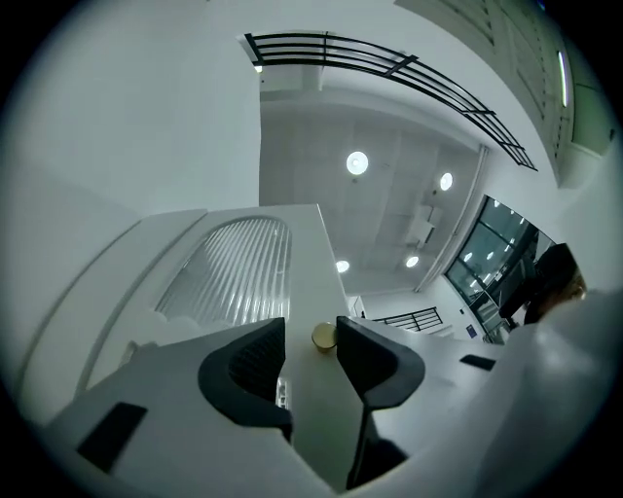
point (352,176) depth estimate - 4.3 m
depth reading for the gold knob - 0.1 m
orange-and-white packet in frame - False
